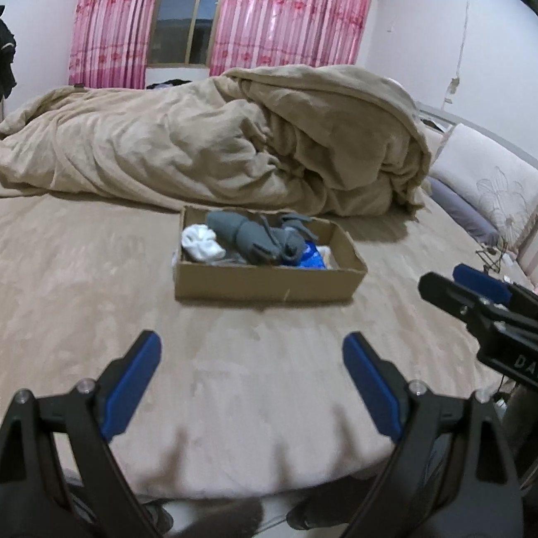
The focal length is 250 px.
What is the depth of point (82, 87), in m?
0.552
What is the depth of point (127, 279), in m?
0.315
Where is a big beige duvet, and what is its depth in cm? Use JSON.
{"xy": [211, 145], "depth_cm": 40.5}
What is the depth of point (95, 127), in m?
0.409
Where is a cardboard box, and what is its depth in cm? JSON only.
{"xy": [263, 285], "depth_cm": 30.9}
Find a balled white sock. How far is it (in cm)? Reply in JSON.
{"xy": [201, 243], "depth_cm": 29.7}
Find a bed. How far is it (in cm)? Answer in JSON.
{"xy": [86, 297], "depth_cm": 27.7}
